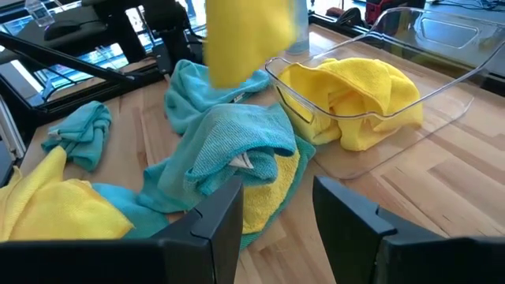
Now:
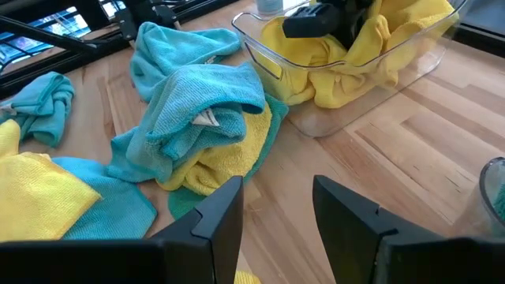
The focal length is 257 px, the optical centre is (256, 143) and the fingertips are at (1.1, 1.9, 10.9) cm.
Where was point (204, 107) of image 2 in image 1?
[241, 151]
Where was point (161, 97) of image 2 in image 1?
[196, 134]
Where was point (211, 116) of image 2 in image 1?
[246, 158]
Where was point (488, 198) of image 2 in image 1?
out of view
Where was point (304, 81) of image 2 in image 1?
[329, 120]
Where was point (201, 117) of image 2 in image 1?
[237, 160]
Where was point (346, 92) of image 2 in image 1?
[372, 135]
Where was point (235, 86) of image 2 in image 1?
[269, 130]
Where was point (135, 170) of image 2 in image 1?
[166, 202]
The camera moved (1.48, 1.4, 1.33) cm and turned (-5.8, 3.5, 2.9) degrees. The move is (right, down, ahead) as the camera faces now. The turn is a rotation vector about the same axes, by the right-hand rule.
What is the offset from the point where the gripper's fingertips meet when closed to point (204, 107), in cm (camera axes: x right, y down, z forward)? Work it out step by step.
Same point in image 1: (241, 151)
Lens distortion: small
With the camera's turn undone = (241, 151) rotated by (5.8, -3.5, -2.9) degrees = (225, 126)
Disparity in x = 225 - 204 = 21 px
Pixels from centre = 225 - 256 = -31 px
Depth = (focal length * move right - pixels from centre * move ahead) / disparity = (257 * 1.48 - (-31) * 1.33) / 21 = (380.36 - (-41.23)) / 21 = 421.59 / 21 = 20.1 cm
Right of the camera = (x - centre x) * depth / focal length = (204 - 256) * 20.1 / 257 = -4.1 cm
Down from the camera = (y - centre y) * depth / focal length = (107 - 143) * 20.1 / 257 = -2.8 cm
From the fingertips = (right, down, depth) - fingertips = (-4.1, -2.8, 20.1) - (1.1, 1.9, 10.9) = (-5.2, -4.7, 9.2) cm
Would closing now pinch that exact spot? no
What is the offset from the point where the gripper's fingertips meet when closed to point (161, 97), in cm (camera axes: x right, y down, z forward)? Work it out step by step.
Same point in image 1: (196, 134)
Lens distortion: small
With the camera's turn undone = (196, 134) rotated by (5.8, -3.5, -2.9) degrees = (178, 111)
Disparity in x = 178 - 161 = 17 px
Pixels from centre = 178 - 256 = -78 px
Depth = (focal length * move right - pixels from centre * move ahead) / disparity = (257 * 1.48 - (-78) * 1.33) / 17 = (380.36 - (-103.74)) / 17 = 484.1 / 17 = 28.5 cm
Right of the camera = (x - centre x) * depth / focal length = (161 - 256) * 28.5 / 257 = -10.5 cm
Down from the camera = (y - centre y) * depth / focal length = (97 - 143) * 28.5 / 257 = -5.1 cm
From the fingertips = (right, down, depth) - fingertips = (-10.5, -5.1, 28.5) - (1.1, 1.9, 10.9) = (-11.6, -7.0, 17.6) cm
Would closing now pinch that exact spot? no
